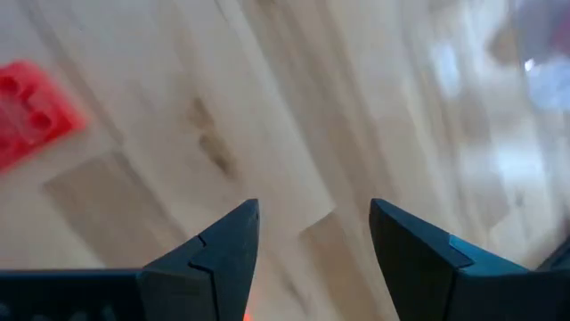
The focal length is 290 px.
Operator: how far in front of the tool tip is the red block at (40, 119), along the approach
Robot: 2 cm
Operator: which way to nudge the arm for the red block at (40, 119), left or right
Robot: Left
